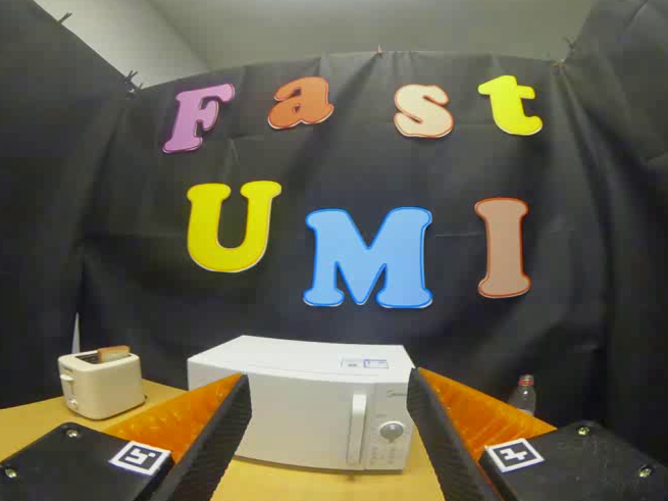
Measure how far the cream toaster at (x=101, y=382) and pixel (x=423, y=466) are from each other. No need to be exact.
I get 71 cm.
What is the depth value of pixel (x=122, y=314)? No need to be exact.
Somewhere near 95 cm.
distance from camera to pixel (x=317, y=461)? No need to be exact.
Approximately 47 cm.
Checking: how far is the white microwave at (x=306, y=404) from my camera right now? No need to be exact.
The camera is 47 cm from the white microwave at (x=306, y=404).
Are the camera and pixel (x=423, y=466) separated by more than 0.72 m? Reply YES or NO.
NO
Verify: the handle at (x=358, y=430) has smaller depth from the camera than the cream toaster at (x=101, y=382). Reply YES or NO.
YES
